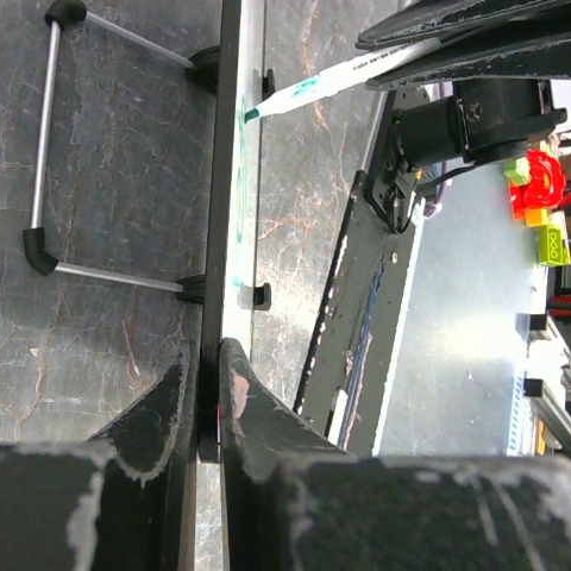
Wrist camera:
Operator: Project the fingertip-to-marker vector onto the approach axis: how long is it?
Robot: 107mm.
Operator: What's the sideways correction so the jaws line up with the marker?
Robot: Right 59mm.
